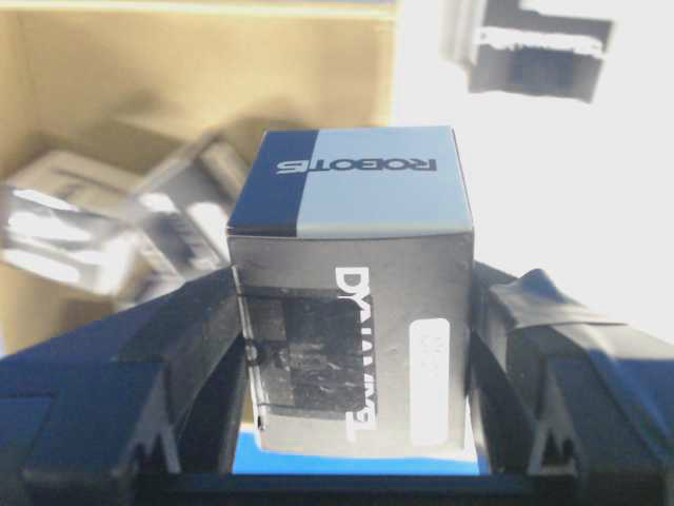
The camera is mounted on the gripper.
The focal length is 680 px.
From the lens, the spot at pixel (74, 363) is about 0.090 metres away.
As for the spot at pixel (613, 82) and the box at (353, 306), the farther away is the spot at pixel (613, 82).
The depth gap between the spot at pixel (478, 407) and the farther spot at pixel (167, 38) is 0.213 metres.
